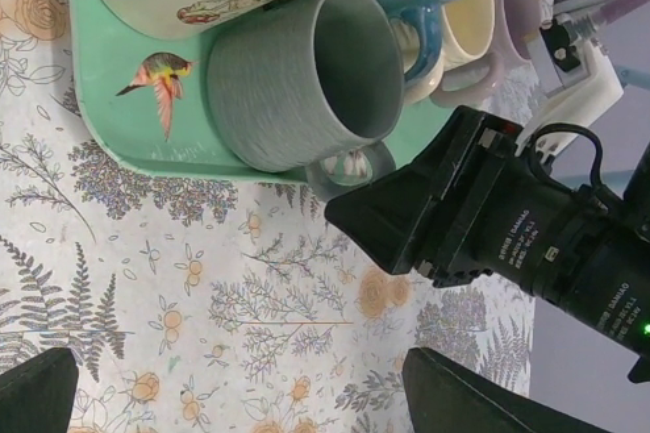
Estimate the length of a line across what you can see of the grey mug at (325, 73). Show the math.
Real size ≈ 12.3 cm
Edges: (211, 112), (398, 49)
Size in the image = √((398 − 211)² + (112 − 49)²) = 197 px
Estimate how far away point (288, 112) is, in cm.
32.2
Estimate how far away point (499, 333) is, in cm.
67.8
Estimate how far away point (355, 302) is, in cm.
48.0
